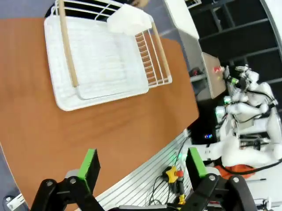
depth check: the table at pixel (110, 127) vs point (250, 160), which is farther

point (250, 160)

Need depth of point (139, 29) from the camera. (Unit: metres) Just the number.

0.59

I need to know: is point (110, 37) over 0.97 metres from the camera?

no

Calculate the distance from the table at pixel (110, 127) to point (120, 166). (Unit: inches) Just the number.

6

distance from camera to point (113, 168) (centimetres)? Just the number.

51

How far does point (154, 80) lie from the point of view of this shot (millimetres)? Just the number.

783

